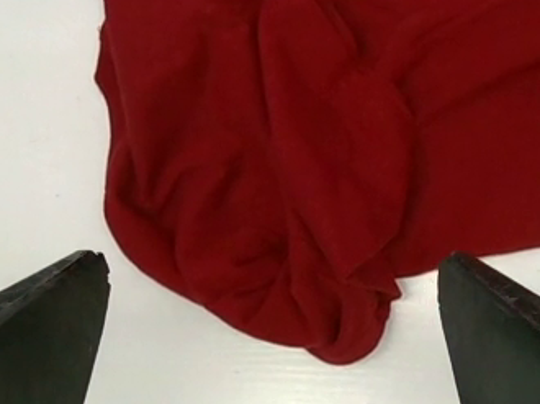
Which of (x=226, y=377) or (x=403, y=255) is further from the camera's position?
(x=226, y=377)

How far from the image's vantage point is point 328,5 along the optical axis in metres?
0.36

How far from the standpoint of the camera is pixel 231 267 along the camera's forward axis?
0.35m

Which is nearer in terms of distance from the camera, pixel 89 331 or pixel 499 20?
pixel 89 331

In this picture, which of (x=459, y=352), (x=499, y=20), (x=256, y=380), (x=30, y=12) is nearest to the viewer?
(x=459, y=352)

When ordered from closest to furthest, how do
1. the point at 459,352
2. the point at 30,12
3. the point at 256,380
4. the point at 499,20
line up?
the point at 459,352
the point at 499,20
the point at 256,380
the point at 30,12

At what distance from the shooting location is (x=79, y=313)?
0.14 metres

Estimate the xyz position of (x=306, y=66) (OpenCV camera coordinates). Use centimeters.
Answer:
(2.1, -7.7, 36.0)

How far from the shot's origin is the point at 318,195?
32.4 centimetres

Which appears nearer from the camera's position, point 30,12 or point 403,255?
point 403,255

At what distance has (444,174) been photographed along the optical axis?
33.8 centimetres

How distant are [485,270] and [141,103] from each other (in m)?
0.28

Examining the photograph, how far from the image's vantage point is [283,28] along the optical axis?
0.36 m

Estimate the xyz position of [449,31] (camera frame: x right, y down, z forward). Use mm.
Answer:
(98, -93, 344)

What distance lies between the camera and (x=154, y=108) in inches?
14.62

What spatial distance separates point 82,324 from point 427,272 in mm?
235

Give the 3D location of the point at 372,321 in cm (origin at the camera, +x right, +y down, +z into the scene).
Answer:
(5.3, 6.2, 33.2)

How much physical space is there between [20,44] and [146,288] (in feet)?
0.63

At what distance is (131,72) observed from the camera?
14.82 inches

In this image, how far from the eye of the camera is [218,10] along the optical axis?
1.225 feet

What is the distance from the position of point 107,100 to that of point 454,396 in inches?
10.65

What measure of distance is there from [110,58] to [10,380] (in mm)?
329

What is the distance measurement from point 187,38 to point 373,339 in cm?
20.0
